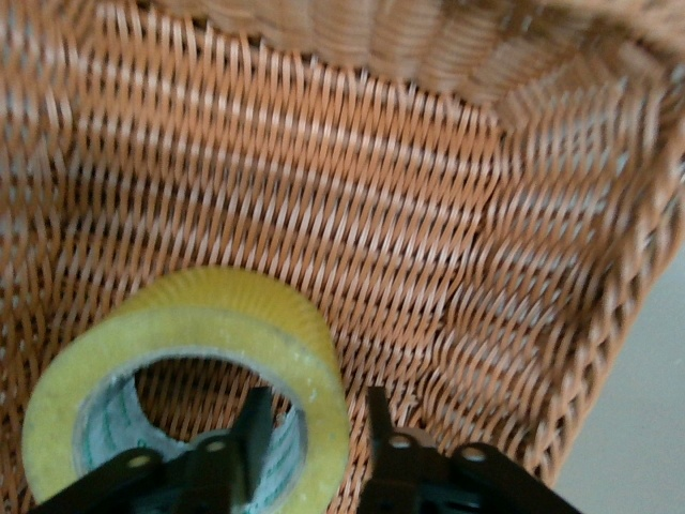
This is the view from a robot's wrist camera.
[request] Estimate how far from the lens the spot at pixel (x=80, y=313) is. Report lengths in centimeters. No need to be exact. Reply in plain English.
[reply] That's 18 centimetres.
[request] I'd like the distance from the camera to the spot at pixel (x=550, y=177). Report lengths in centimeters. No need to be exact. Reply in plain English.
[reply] 16 centimetres, roughly.
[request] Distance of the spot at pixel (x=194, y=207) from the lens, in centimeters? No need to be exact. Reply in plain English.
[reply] The camera is 17 centimetres from the spot at pixel (x=194, y=207).
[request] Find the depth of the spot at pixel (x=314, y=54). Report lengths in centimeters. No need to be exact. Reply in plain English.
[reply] Around 16 centimetres.
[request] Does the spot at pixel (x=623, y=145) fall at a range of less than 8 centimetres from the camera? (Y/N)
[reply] N
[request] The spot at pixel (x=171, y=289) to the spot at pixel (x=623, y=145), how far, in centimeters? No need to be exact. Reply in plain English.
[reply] They're about 16 centimetres apart.
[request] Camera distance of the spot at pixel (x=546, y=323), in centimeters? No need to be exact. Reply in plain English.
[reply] Looks like 15 centimetres.
